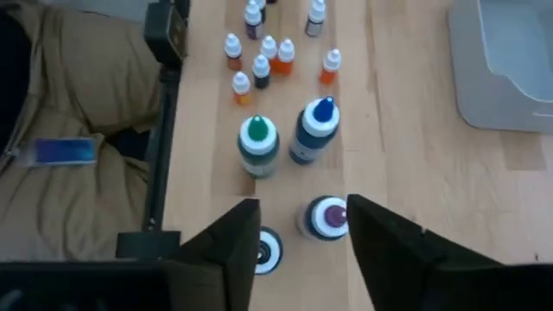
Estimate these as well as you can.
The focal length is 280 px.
Sweeping your gaze down the frame from its upper edge, which would you notice first, the green-capped bottle near (257,136) or the white cap near (287,53)?
the white cap
If the image is covered over from the bottom upward, is the green-capped bottle near (257,136) hidden before the white cap near (287,53)?
yes
Would the green-capped bottle near (257,136) need a longer hook than the white cap near (287,53) to pull it in to the camera?
no
